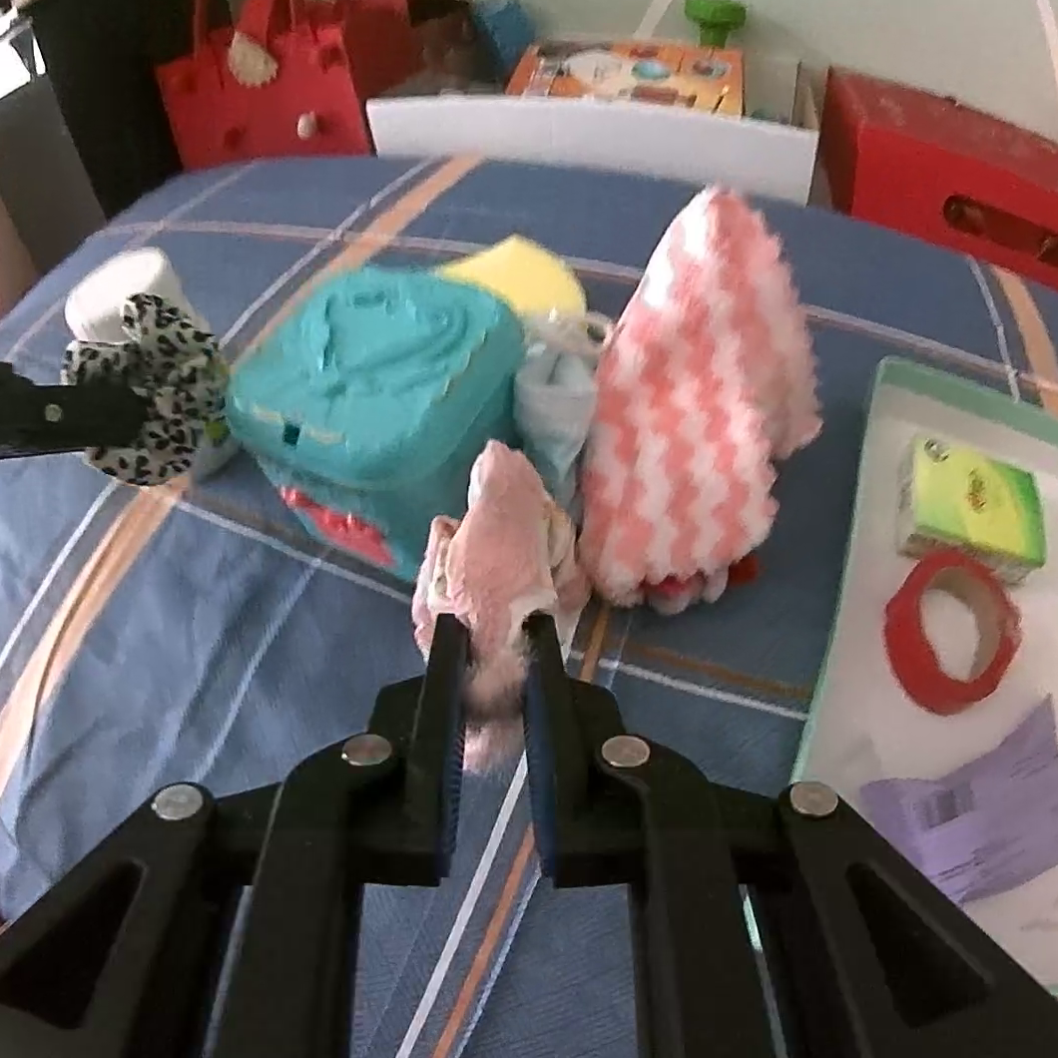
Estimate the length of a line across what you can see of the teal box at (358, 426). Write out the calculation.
Real size ≈ 9.3 cm
Opposite edges: (294, 509), (470, 286)
Size in the image = √((470 − 294)² + (509 − 286)²) = 284 px
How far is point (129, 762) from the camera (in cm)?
18.0
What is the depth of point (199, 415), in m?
0.187
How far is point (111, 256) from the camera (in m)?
0.441
